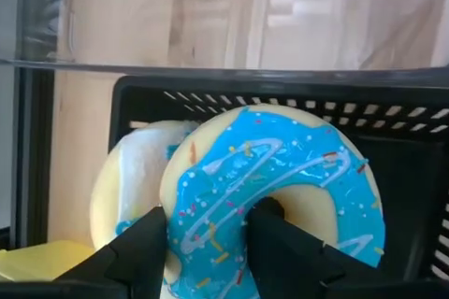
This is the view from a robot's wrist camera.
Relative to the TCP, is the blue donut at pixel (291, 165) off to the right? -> yes
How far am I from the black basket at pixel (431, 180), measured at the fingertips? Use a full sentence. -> The Euclidean distance from the gripper fingertips to the black basket at pixel (431, 180) is 4.1 inches.
